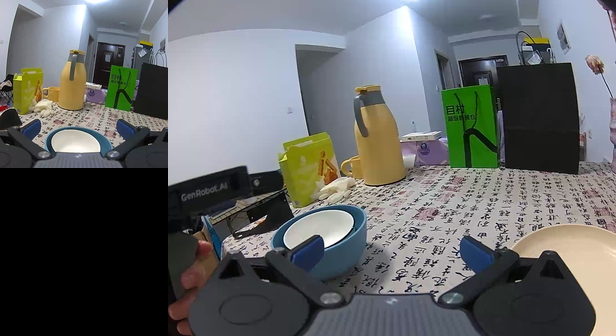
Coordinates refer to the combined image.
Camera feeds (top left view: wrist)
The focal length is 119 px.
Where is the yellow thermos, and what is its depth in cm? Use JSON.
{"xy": [71, 83], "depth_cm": 61.5}
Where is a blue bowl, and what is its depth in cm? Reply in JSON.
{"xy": [105, 141], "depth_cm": 27.7}
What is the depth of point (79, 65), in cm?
61.7
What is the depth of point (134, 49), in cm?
305.8
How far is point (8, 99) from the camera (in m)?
2.53
